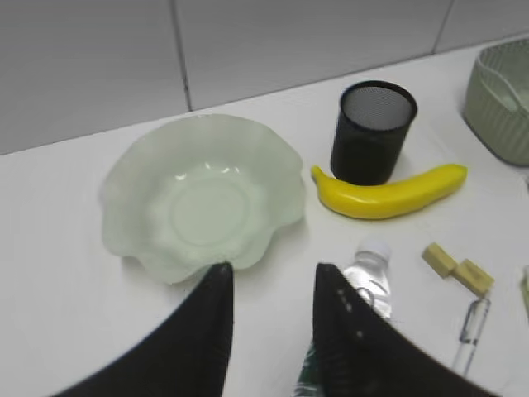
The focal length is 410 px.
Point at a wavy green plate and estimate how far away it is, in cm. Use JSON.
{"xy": [200, 196], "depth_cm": 47.9}
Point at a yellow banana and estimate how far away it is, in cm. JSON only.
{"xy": [388, 193], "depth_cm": 43.9}
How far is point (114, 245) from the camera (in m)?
0.39
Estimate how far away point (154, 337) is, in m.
0.08
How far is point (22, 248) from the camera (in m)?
0.44
